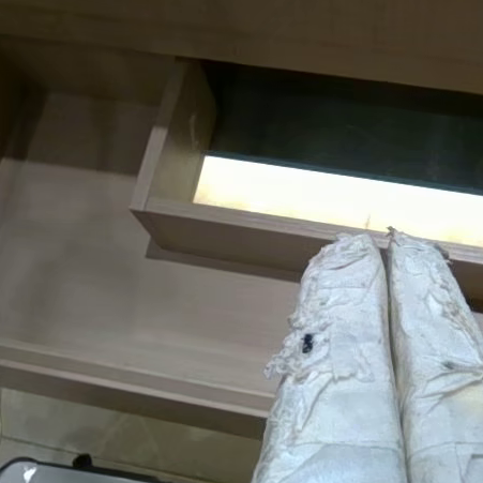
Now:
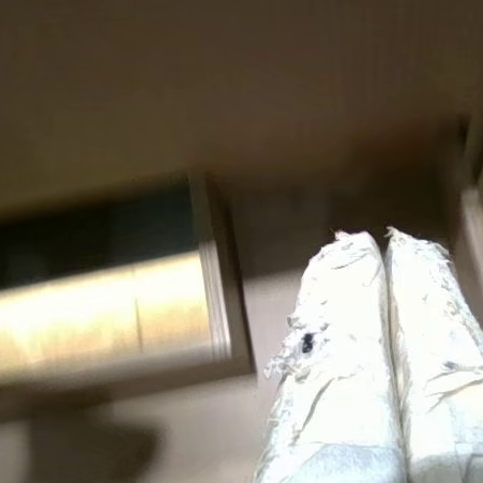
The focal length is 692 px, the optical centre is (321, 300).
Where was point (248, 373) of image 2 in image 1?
out of view
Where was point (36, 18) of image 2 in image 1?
out of view
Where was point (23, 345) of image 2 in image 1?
[290, 210]
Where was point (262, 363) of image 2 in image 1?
out of view
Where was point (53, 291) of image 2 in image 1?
[331, 174]
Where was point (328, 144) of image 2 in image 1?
out of view
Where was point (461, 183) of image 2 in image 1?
out of view
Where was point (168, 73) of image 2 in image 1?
out of view
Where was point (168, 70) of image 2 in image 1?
out of view
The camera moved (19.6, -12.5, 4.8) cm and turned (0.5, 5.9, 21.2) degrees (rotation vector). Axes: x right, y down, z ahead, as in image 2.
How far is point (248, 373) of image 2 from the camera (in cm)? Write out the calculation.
Match in image 1: out of view, so can't triangulate
Estimated depth ~ 76.5 cm
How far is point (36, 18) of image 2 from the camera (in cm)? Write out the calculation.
Match in image 1: out of view, so can't triangulate
Estimated depth ~ 41.0 cm
